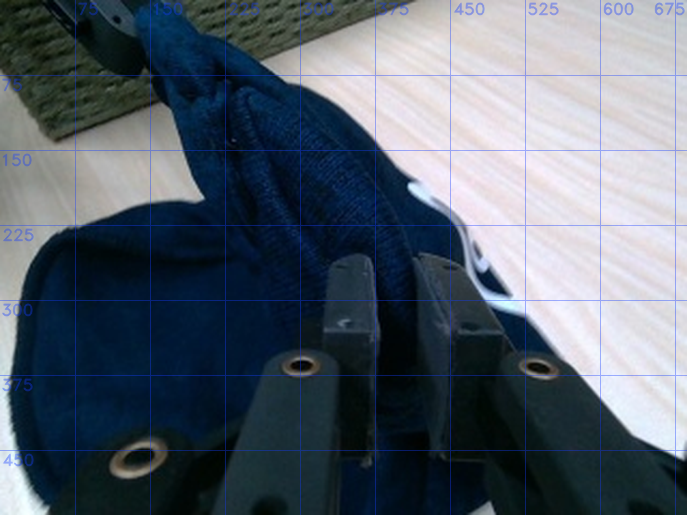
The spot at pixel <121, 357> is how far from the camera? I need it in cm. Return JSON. {"result_cm": 20.7}
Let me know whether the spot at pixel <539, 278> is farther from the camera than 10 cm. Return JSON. {"result": true}
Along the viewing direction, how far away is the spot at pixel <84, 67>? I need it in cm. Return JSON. {"result_cm": 31.1}
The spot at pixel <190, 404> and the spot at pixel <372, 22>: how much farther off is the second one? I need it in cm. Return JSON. {"result_cm": 22.1}
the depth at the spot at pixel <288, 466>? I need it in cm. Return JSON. {"result_cm": 5.0}
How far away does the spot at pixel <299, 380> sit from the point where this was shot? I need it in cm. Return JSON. {"result_cm": 6.5}
